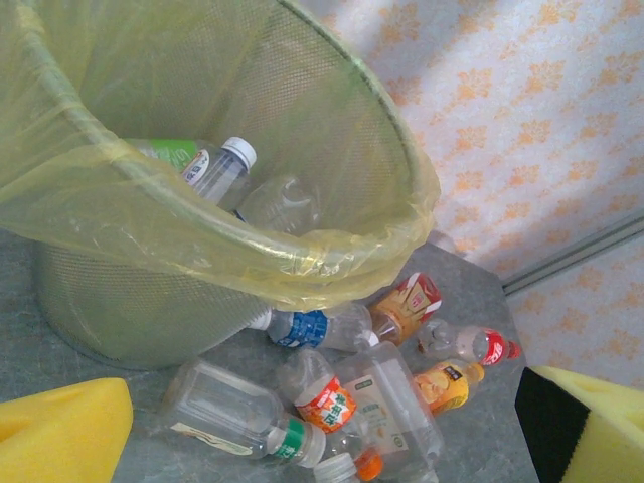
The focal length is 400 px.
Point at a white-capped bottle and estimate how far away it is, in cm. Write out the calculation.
Location: (237, 417)
Edges: (169, 387), (323, 450)
Size in pixels = √((323 - 169)² + (450 - 387)²) = 166 px
True size ≈ 16.3 cm
Depth = focal length × true size / size in pixels = 400 × 16.3 / 166 = 39.3 cm
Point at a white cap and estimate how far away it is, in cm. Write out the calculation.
Location: (235, 145)
Edges: (227, 139), (255, 162)
Size in pixels = √((255 - 227)² + (162 - 139)²) = 36 px
True size ≈ 3.2 cm
Depth = focal length × true size / size in pixels = 400 × 3.2 / 36 = 35.6 cm
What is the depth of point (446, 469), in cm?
53.5
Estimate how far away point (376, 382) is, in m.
0.441
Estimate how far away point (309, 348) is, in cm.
44.7
